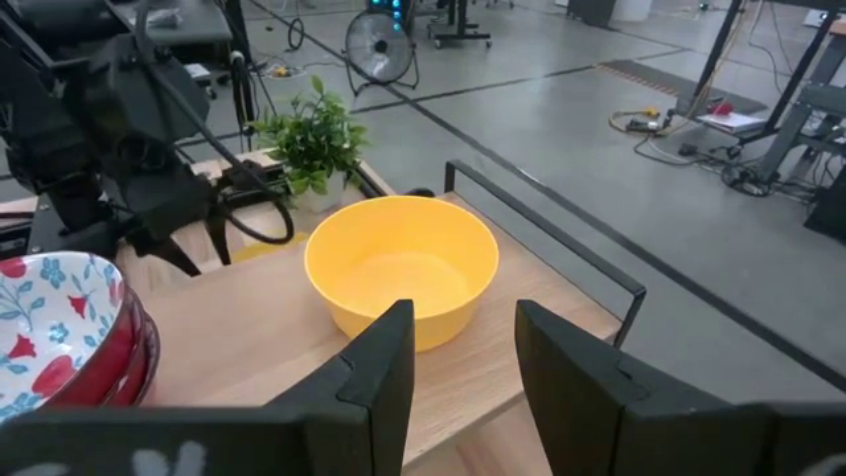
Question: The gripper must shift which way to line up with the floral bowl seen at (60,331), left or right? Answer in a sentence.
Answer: Pretty sure it's left.

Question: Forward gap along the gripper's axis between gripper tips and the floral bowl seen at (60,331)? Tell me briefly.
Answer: Close to 3.3 inches.

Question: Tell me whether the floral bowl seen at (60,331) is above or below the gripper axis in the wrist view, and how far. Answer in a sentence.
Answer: That's 2.4 inches down, gripper frame.

